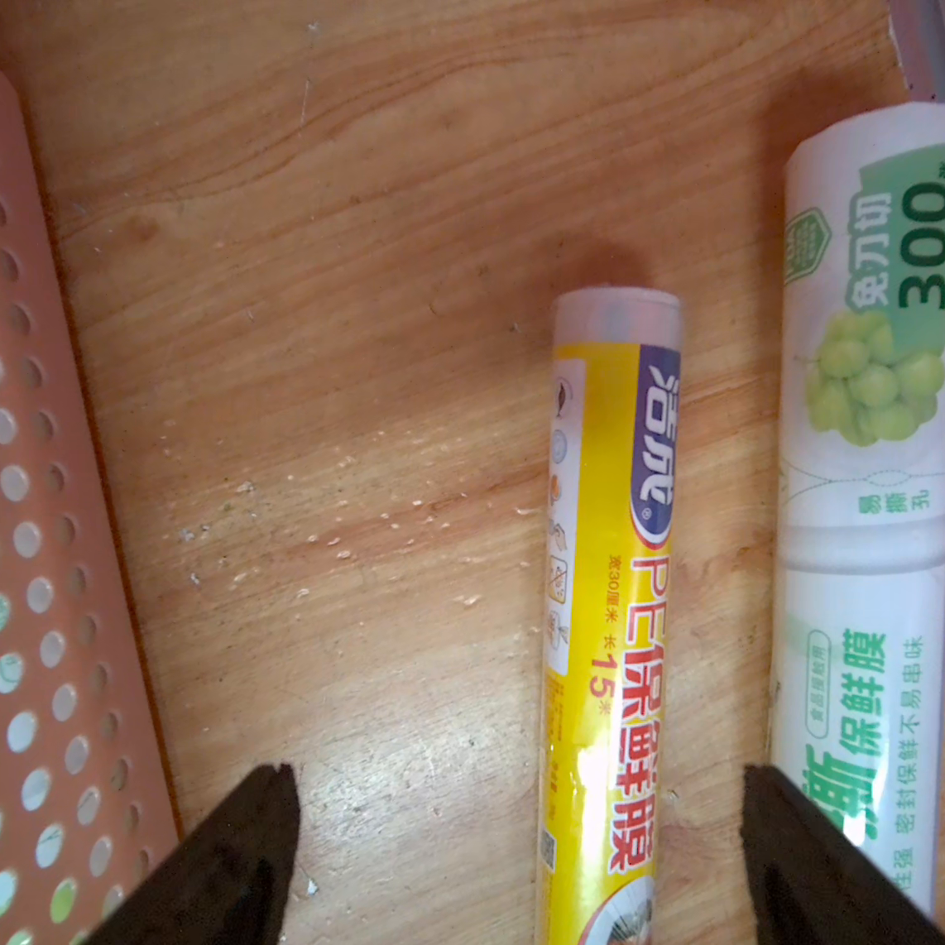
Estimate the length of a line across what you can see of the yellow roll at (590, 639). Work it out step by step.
Actual size ≈ 3.6 cm
Edge pixels: (544, 638), (664, 643)
Size in the image = √((664 − 544)² + (643 − 638)²) = 120 px
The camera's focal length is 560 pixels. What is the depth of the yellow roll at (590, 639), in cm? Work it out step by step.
Depth = focal length × actual size / size in the image = 560 × 3.6 / 120 = 16.8 cm
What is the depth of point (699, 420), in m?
0.200
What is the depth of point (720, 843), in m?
0.214
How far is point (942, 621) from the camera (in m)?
0.162
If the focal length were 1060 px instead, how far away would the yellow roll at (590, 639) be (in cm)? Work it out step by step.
Depth = focal length × actual size / size in the image = 1060 × 3.6 / 120 = 31.8 cm
